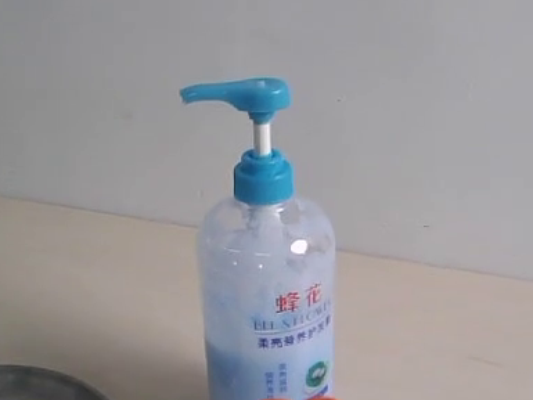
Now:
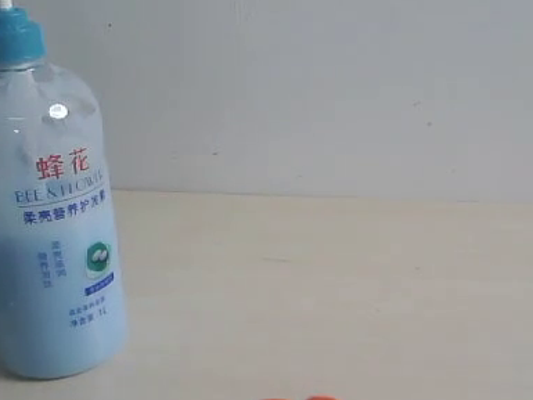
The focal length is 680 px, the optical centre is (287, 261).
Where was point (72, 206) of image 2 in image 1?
[301, 334]
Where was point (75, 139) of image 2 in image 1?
[312, 275]
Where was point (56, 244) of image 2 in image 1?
[283, 366]
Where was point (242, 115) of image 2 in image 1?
[461, 196]
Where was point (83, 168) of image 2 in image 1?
[316, 300]
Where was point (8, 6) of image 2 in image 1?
[268, 152]
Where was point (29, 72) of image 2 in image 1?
[278, 213]
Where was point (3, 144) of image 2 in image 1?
[249, 280]
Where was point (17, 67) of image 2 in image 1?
[268, 207]
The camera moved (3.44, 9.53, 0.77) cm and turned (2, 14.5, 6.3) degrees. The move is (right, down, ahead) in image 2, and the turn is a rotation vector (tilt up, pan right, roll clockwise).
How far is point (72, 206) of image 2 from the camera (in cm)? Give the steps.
In image 1: (301, 334)
Lens distortion: small
With the camera's turn undone = (301, 334) rotated by (-2, -14.5, -6.3) degrees = (136, 368)
Parallax in y = 368 − 206 = 162 px
Pixels from centre = 368 − 261 = 107 px
Depth = (focal length × move down − pixels from centre × move ahead) ÷ parallax = (680 × 9.53 − 107 × 0.77) ÷ 162 = (6480.4 − 82.39) ÷ 162 = 6398.01 ÷ 162 = 39.5 cm
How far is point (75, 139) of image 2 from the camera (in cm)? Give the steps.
In image 1: (312, 275)
Lens distortion: small
With the camera's turn undone = (312, 275) rotated by (-2, -14.5, -6.3) degrees = (141, 306)
Parallax in y = 306 − 139 = 167 px
Pixels from centre = 306 − 261 = 45 px
Depth = (focal length × move down − pixels from centre × move ahead) ÷ parallax = (680 × 9.53 − 45 × 0.77) ÷ 167 = (6480.4 − 34.65) ÷ 167 = 6445.75 ÷ 167 = 38.6 cm
